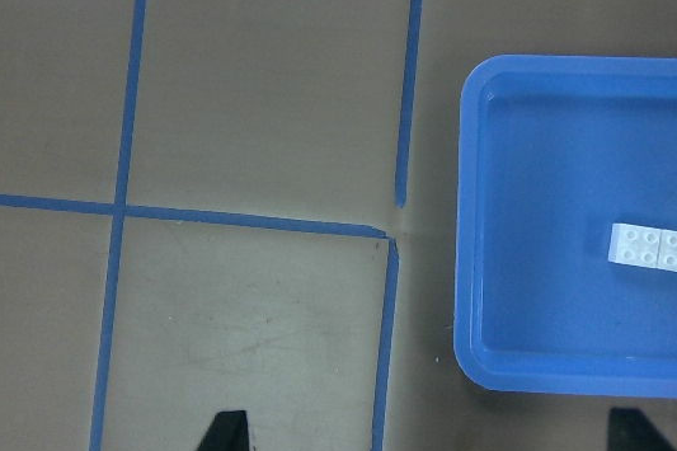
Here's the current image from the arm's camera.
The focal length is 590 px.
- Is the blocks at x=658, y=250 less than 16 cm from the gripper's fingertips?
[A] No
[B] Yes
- A
